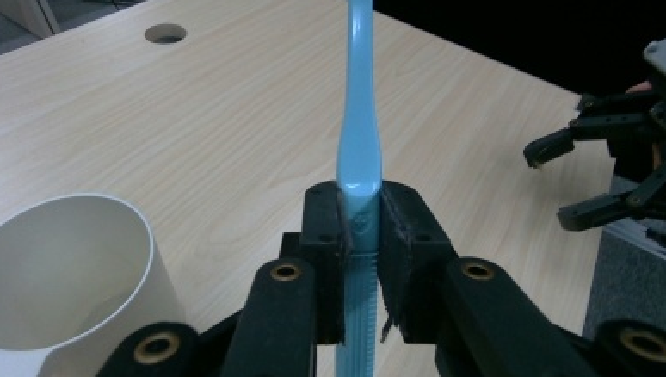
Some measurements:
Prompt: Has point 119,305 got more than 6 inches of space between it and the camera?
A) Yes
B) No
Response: A)

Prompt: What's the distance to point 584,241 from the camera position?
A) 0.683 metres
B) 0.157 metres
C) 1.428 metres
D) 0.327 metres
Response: D)

